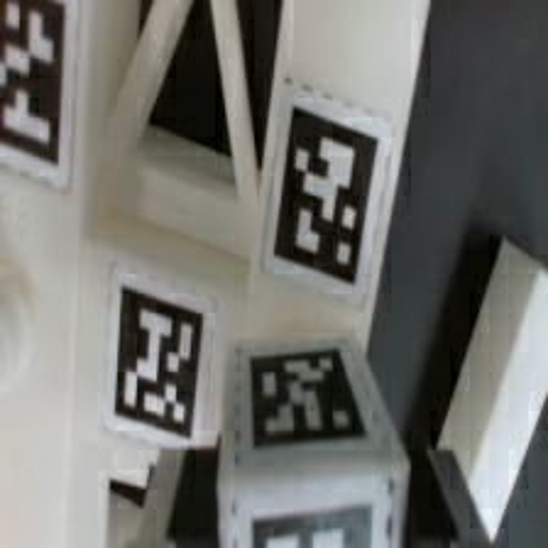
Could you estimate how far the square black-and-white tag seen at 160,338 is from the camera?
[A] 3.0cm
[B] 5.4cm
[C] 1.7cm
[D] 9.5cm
D
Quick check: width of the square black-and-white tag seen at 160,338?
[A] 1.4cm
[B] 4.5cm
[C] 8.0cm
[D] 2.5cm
D
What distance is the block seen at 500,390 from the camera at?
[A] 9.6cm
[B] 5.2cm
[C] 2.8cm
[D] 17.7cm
D
